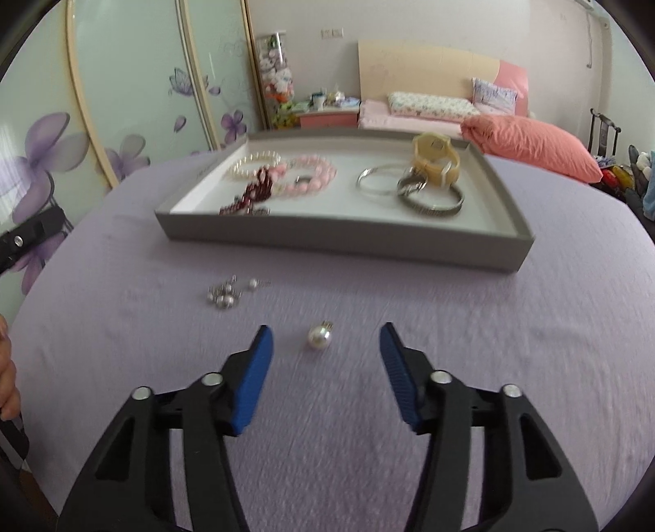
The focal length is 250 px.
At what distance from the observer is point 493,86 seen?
1.266 m

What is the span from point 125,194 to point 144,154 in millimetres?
814

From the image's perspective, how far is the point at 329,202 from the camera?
233 millimetres

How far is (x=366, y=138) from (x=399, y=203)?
13.9 cm

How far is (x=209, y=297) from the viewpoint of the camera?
16.8 centimetres

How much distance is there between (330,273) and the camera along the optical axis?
0.573 ft

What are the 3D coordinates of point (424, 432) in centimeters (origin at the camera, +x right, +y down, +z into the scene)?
(3.0, 5.1, 6.1)

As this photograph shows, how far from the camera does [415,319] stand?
0.144 metres

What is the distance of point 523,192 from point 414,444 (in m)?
0.306

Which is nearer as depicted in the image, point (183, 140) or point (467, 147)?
point (467, 147)

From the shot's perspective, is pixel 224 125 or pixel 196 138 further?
pixel 224 125

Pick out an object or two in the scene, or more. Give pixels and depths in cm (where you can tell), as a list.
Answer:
- yellow watch (436, 164)
- single pearl pendant (318, 338): 13.4 cm
- grey tray (344, 240): 17.2 cm

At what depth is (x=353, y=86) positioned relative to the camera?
1.678 meters

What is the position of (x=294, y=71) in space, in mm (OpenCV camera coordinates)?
(-267, -1625, 1637)

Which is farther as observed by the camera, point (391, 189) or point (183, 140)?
point (183, 140)

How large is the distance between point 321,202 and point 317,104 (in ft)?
5.994

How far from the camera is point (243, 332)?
14.8 cm

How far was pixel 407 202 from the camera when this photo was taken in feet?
0.709
